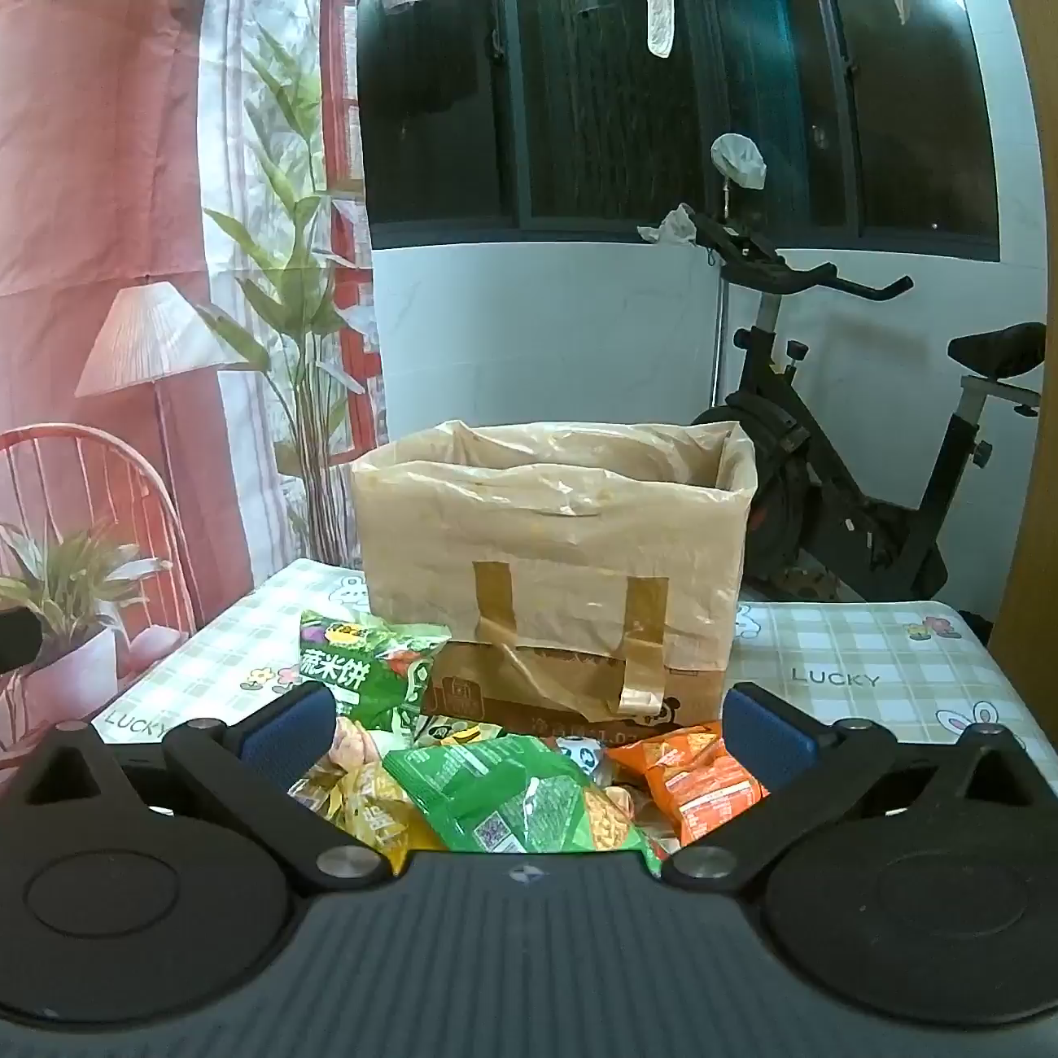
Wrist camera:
1. Before I do anything, I need to know how wide the green packet at pixel (374, 666) is. Roughly is fine. Say it as you would aloud.
ten centimetres
2. Which has the larger distance to the camera, the green packet at pixel (374, 666) or the exercise bike at pixel (876, 545)?
the exercise bike
3. How far are the orange cracker packet at pixel (700, 788) and the green packet at pixel (374, 666) from each other? Roughly is fine. Say it as you would aloud.
twenty-four centimetres
